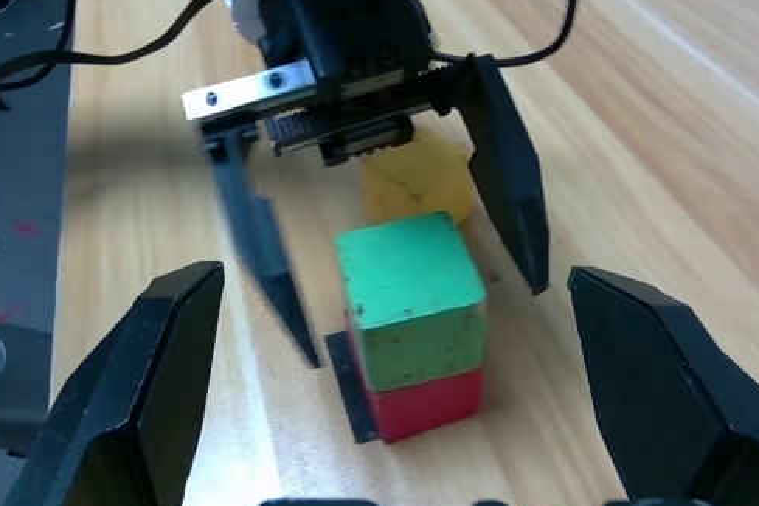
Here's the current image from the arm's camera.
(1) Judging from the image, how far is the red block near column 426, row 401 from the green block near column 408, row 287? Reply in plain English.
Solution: Estimated: 5 centimetres.
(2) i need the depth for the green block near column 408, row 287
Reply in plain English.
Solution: 19 centimetres.
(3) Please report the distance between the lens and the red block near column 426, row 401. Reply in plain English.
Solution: It's 22 centimetres away.
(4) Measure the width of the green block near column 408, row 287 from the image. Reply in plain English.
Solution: My estimate is 4 centimetres.
